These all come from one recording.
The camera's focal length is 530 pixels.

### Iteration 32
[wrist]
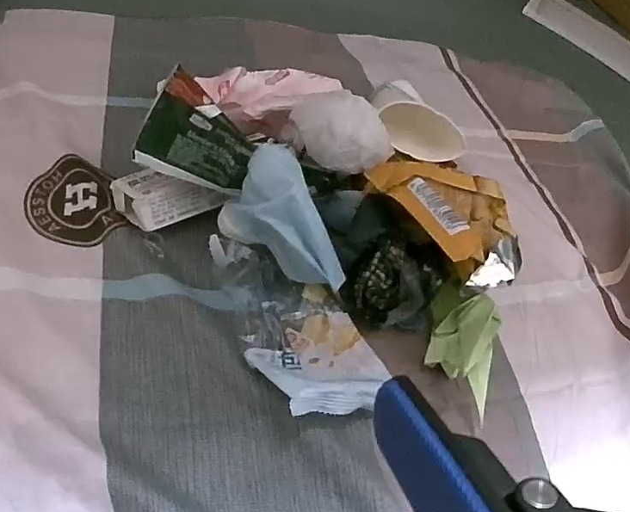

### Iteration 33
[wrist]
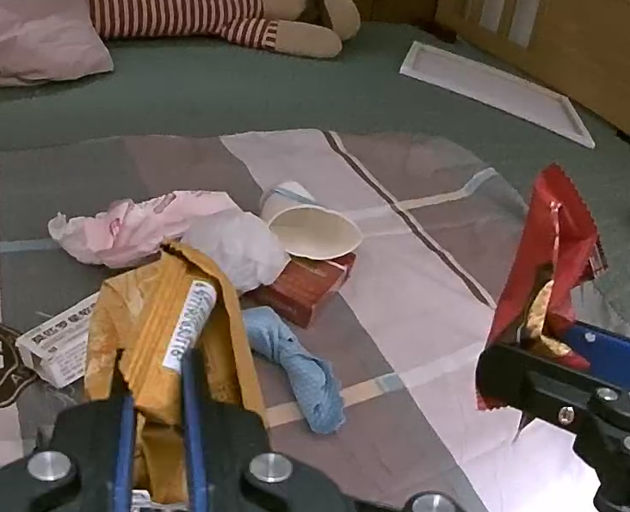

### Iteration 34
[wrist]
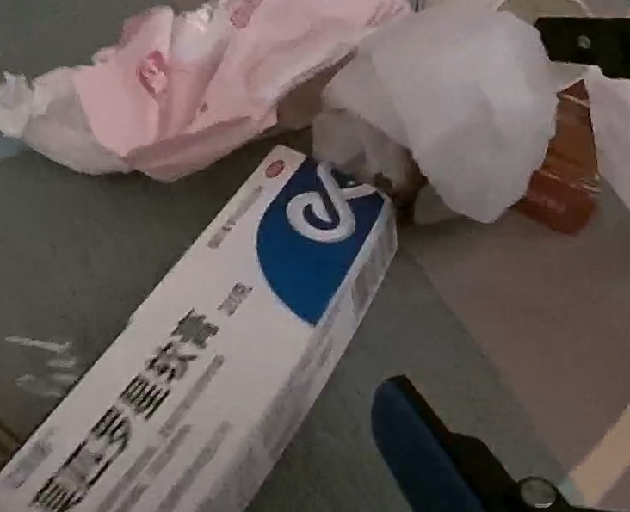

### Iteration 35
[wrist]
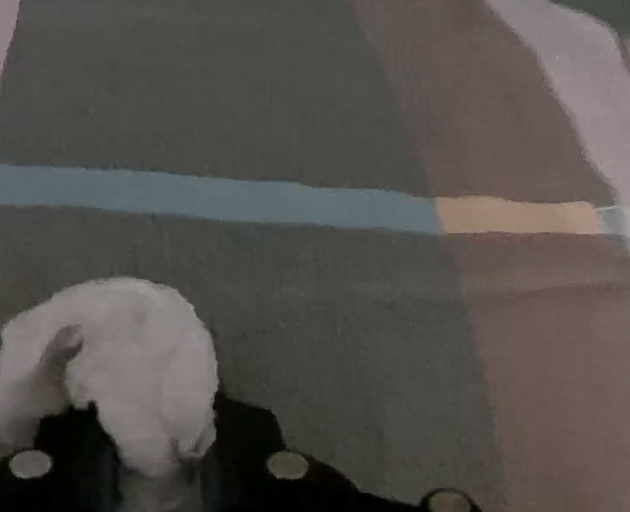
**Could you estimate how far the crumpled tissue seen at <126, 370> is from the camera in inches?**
3.7 inches

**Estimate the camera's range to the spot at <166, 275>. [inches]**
5.4 inches

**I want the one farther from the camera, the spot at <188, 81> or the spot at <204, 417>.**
the spot at <188, 81>

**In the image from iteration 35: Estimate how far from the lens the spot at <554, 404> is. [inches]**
6.5 inches

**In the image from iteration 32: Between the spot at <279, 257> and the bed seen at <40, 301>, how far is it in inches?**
5.6 inches

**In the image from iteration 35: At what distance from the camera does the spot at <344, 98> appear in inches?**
7.9 inches

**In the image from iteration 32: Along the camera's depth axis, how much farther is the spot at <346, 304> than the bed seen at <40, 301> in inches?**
2.2 inches

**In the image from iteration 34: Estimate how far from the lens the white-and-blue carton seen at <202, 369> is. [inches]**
4.4 inches

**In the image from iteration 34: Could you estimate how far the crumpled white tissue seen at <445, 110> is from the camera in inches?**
5.3 inches

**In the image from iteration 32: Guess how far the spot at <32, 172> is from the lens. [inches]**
13.3 inches

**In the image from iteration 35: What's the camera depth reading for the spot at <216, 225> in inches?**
6.0 inches

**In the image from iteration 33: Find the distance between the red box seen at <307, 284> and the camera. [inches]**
16.8 inches

